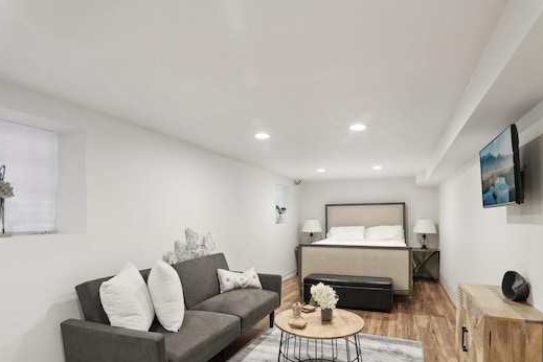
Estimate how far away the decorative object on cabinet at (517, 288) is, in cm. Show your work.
Edges: (515, 271), (515, 302)
Physical span ≈ 19.9 cm
Span in the image = 302 - 271 = 31 px
Focal length ≈ 320 px
Distance = focal length × physical span / span in the image = 320 × 19.9 / 31 = 205.4 cm
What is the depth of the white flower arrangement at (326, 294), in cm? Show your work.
Edges: (310, 297), (338, 297)
Physical span ≈ 23.2 cm
Span in the image = 338 - 310 = 28 px
Distance = focal length × physical span / span in the image = 320 × 23.2 / 28 = 265.1 cm
